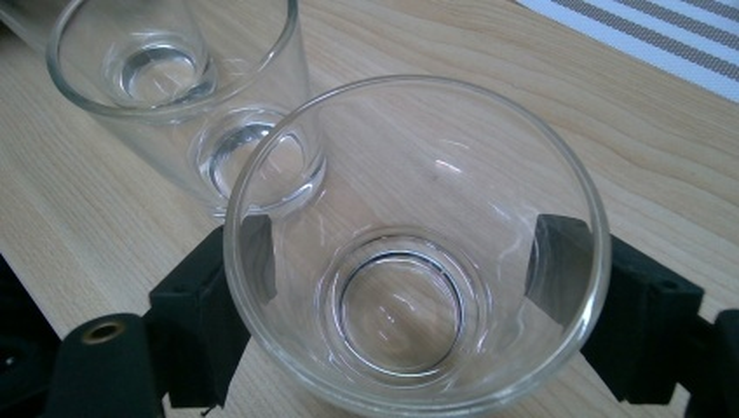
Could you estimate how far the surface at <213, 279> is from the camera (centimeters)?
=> About 7.0 cm from the camera.
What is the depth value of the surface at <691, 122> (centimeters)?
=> The depth is 18.9 cm.
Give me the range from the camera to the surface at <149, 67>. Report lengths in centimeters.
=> Depth: 21.8 cm.
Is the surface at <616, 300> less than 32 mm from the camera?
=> No.
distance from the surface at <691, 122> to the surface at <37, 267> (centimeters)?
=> About 32.6 cm apart.
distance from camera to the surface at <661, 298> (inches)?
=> That's 2.5 in.
